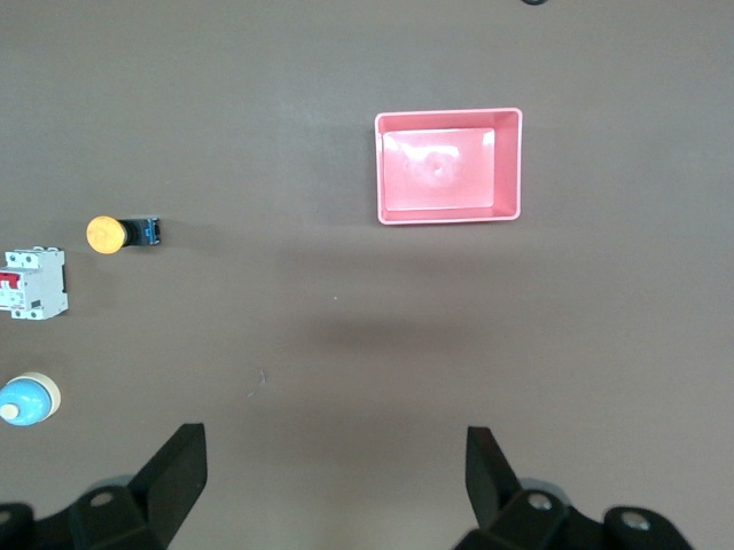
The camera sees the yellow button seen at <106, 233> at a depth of 44.9 centimetres.
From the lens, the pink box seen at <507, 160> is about 47.0 centimetres away.
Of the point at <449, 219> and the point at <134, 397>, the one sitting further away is the point at <134, 397>.
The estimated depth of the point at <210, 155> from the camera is 51.0 centimetres.
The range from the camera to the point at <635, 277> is 53.5 centimetres.
